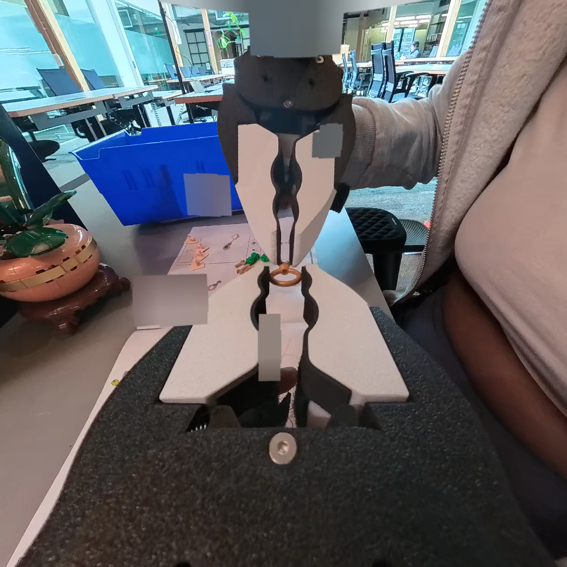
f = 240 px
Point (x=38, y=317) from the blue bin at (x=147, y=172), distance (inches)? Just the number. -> 8.0
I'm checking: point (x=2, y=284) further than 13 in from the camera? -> no
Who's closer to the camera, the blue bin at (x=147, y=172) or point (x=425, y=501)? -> point (x=425, y=501)
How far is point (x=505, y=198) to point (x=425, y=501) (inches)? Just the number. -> 8.8
